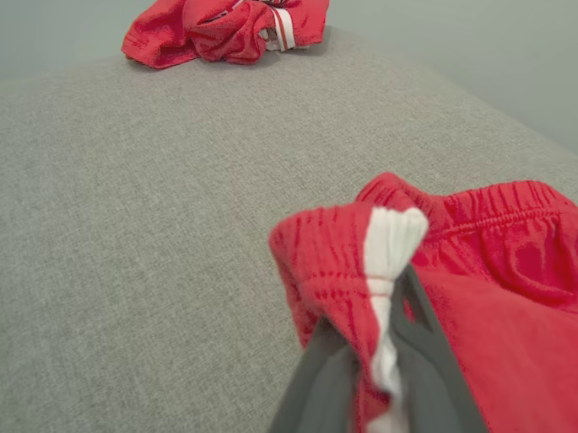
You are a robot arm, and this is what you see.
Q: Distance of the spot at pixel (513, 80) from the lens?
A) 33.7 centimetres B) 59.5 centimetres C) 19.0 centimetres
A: B)
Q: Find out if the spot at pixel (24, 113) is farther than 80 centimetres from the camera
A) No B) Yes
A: A)
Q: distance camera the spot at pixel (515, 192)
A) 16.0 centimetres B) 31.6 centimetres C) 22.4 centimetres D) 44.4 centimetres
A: A)
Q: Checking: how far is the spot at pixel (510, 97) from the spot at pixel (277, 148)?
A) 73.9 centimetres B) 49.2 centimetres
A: B)
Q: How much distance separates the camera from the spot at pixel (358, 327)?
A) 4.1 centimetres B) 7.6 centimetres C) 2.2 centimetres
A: B)
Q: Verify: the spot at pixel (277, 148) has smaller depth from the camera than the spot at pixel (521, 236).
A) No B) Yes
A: A)
